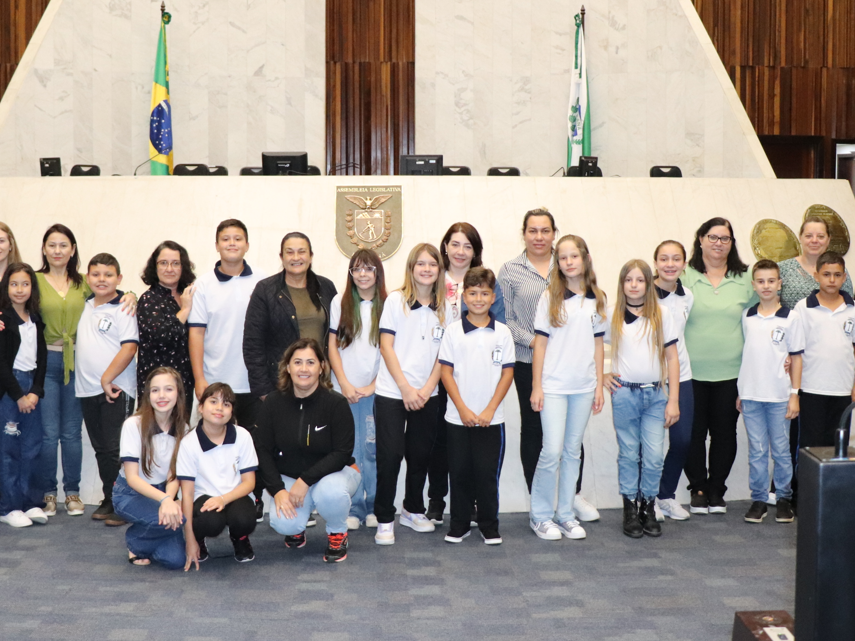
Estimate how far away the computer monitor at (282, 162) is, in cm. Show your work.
Edge pixels: (262, 163), (307, 163)
True span ≈ 33.9 cm
Span in pixels = 307 - 262 = 45 px
Focal length ≈ 1080 px
Depth = focal length × true span / span in pixels = 1080 × 33.9 / 45 = 813.6 cm
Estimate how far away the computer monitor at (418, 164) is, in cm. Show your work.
Edge pixels: (399, 164), (442, 164)
True span ≈ 31.5 cm
Span in pixels = 442 - 399 = 43 px
Depth = focal length × true span / span in pixels = 1080 × 31.5 / 43 = 791.2 cm
